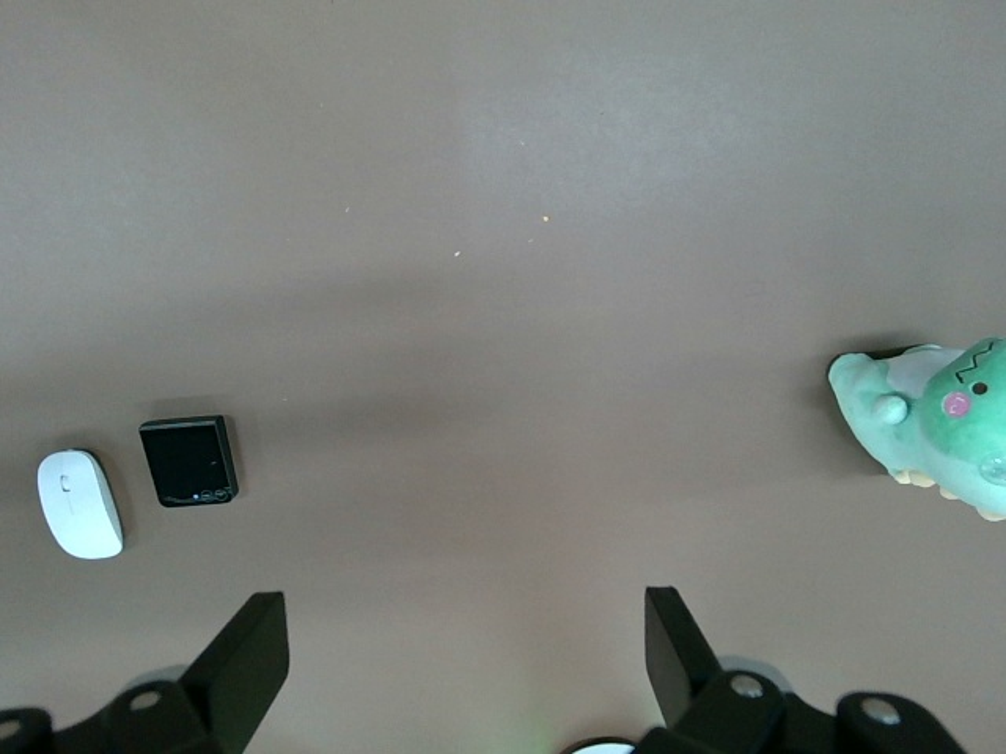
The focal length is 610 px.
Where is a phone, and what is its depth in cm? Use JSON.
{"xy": [189, 462], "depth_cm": 55.0}
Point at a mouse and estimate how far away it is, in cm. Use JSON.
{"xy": [79, 503], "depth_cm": 55.1}
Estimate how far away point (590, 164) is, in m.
0.500
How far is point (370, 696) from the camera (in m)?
0.643
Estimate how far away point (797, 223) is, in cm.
51.6
